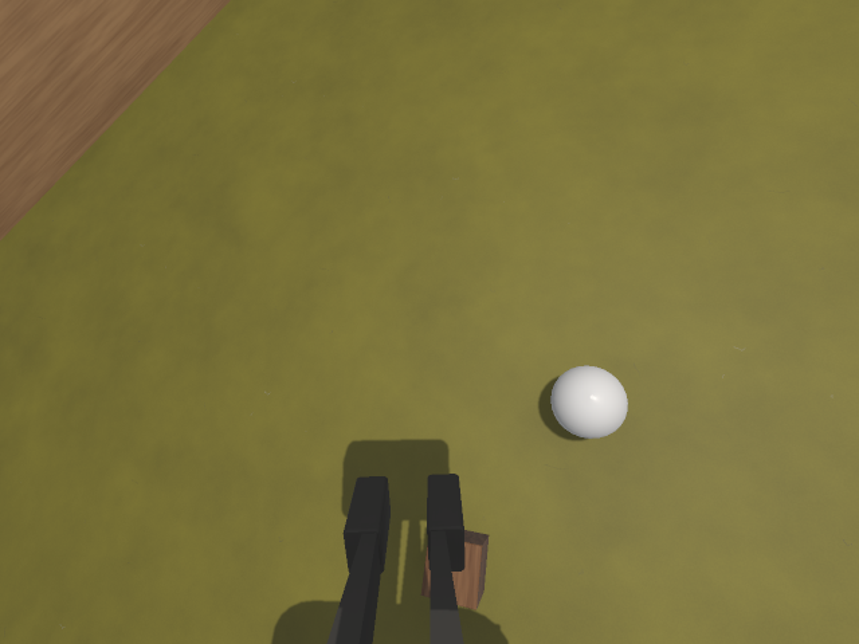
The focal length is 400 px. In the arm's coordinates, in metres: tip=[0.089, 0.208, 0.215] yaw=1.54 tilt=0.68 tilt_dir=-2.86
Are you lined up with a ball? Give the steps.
Ball: pixel (589, 401)
Going straight down, the gripper lands at: (474, 472)
Gap right in the picture ≈ 0.068 m
Gap up in the picture ≈ 0.035 m
Picture right, in the arm's axes = (cos(yaw), sin(yaw)) = (cos(1.54), sin(1.54)) = (0.031, 1.000)
Picture up, in the arm's axes = (-sin(yaw), cos(yaw)) = (-1.000, 0.031)
Move = gap right × picture right + gap up × picture up = 0.068 × (0.031, 1.000) + 0.035 × (-1.000, 0.031) = (-0.033, 0.069) m
Goal = tip + move = (0.089, 0.208) + (-0.033, 0.069) = (0.056, 0.277) m
Length of the move = √((-0.033)² + 0.069²) = 0.076 m
Lined up (within 0.02 m)? 0.076 ≥ 0.02, so no
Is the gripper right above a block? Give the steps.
Block: pixel (471, 573)
Going straight down, the gripper lands at: (474, 472)
Gap right in the picture ≈ 0.000 m
Gap up in the picture ≈ -0.047 m
Picture right, in the arm's axes = (cos(yaw), sin(yaw)) = (cos(1.54), sin(1.54)) = (0.031, 1.000)
Picture up, in the arm's axes = (-sin(yaw), cos(yaw)) = (-1.000, 0.031)
Move = gap right × picture right + gap up × picture up = 0.000 × (0.031, 1.000) + (-0.047) × (-1.000, 0.031) = (0.047, -0.001) m
Goal = tip + move = (0.089, 0.208) + (0.047, -0.001) = (0.136, 0.207) m
Length of the move = √(0.047² + (-0.001)²) = 0.047 m
Lined up (within 0.02 m)? 0.047 ≥ 0.02, so no
